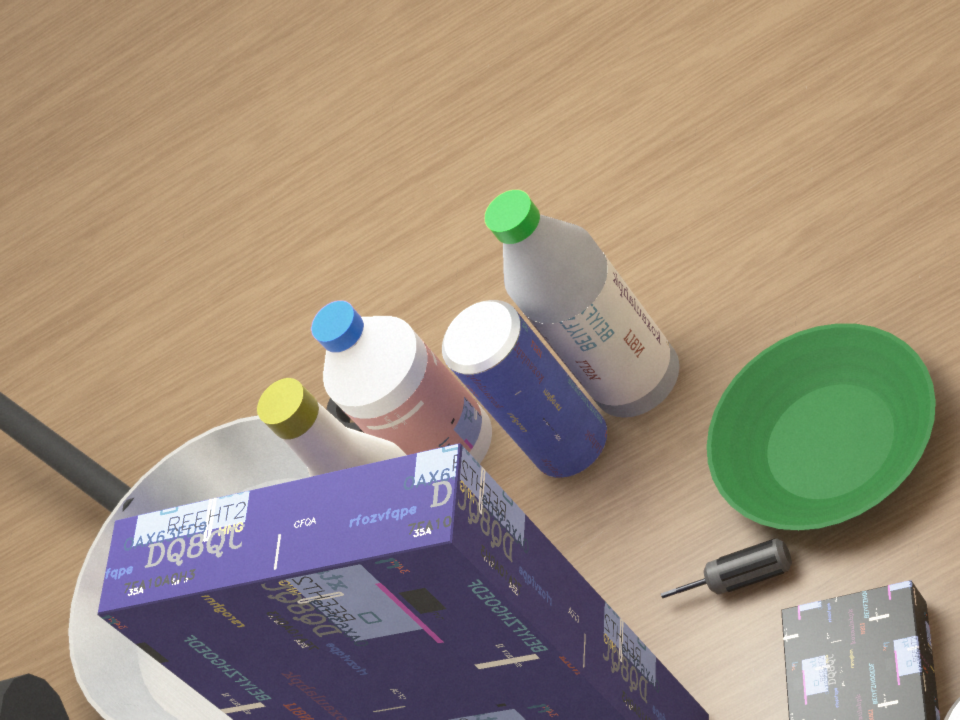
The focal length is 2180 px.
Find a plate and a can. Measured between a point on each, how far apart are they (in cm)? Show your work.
Plate: at (821, 426), depth ≈ 131.8 cm
Can: at (524, 388), depth ≈ 131.8 cm
Offset in the image plane ≈ 18.1 cm
Depth offset = 131.8 - 131.8 = 0.0 cm
Total distance = √(offset in the image plane² + depth offset²) = √(18.1² + 0.0²) = 18.1 cm
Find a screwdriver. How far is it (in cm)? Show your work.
Position in the image: (742, 568)
Opposite edges: (661, 596), (789, 552)
Apparent size = √((789 - 661)² + (596 - 552)²) = 135 px
Actual size ≈ 8.2 cm
Distance from the camera = focal length · actual size / apparent size = 2180 · 8.2 / 135 = 132.4 cm
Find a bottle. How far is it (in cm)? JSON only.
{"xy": [396, 384], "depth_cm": 136.0}
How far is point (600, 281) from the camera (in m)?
1.31
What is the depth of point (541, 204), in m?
1.54
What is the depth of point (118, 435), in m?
1.62
